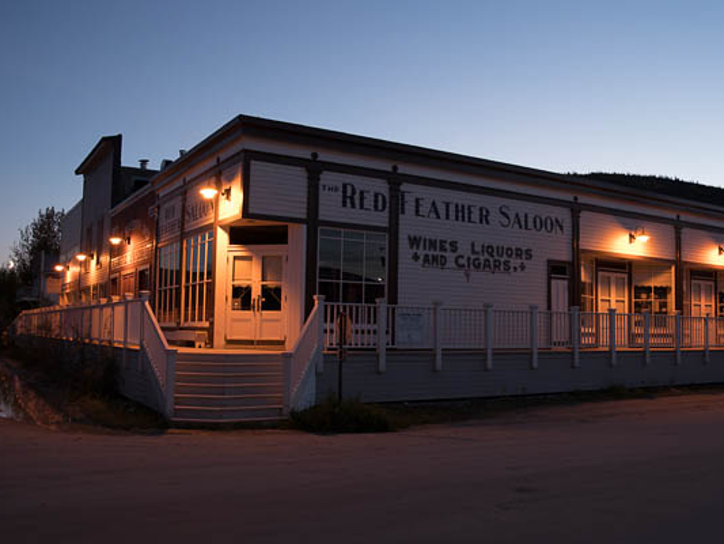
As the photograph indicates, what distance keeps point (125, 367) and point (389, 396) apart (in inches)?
214

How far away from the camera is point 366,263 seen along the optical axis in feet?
52.2

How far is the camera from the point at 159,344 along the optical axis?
12.0m

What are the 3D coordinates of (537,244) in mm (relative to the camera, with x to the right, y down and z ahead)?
(4712, -749, 18771)

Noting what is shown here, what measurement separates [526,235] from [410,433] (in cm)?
885

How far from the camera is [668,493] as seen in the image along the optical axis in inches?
256

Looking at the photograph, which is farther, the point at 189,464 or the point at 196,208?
the point at 196,208

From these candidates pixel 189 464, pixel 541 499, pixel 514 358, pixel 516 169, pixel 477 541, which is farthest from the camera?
pixel 516 169

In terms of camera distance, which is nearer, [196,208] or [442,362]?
[442,362]

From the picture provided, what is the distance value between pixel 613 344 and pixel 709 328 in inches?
179

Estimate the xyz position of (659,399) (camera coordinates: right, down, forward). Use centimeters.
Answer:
(701, 299, 1640)

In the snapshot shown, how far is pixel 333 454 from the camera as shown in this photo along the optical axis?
886cm

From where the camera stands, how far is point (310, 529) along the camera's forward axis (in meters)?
5.27

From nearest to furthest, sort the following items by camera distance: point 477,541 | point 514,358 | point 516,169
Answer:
point 477,541
point 514,358
point 516,169

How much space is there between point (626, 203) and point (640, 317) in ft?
14.7

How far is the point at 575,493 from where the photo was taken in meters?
6.51

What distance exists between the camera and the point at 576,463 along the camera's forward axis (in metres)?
8.14

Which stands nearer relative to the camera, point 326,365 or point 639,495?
point 639,495

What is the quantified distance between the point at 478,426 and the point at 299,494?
622cm

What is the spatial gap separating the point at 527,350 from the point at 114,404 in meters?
8.67

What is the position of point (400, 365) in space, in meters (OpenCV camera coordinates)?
(0.74, 1.82, 13.68)

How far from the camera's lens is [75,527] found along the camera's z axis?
17.2 feet

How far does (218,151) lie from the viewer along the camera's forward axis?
1599 centimetres
